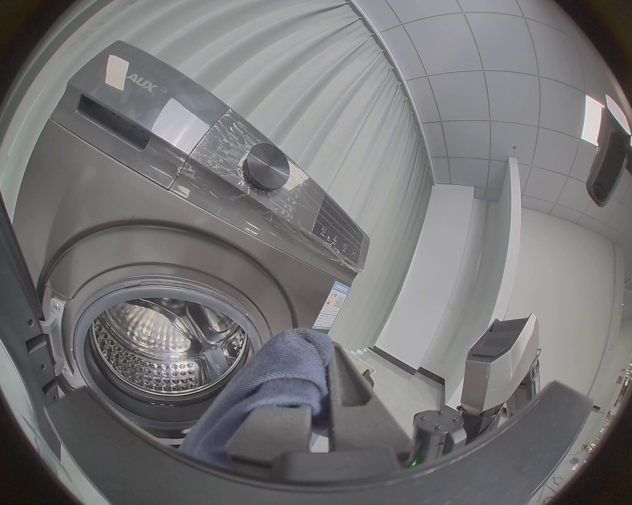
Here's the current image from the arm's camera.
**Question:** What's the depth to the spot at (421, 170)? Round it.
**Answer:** I'd say 194cm.

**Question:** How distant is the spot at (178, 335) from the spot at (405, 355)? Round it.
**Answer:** Estimated: 243cm.

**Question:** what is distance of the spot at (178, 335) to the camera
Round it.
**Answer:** 40cm, roughly.

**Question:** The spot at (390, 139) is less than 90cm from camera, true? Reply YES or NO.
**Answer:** NO

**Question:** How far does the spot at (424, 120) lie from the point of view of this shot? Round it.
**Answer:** About 153cm.

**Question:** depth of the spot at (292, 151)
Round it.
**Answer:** I'd say 76cm.

